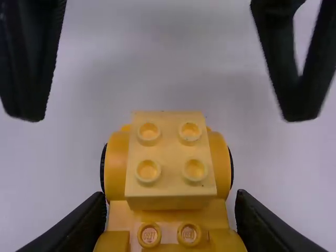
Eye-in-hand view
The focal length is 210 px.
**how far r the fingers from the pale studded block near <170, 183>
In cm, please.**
About 2.7 cm.

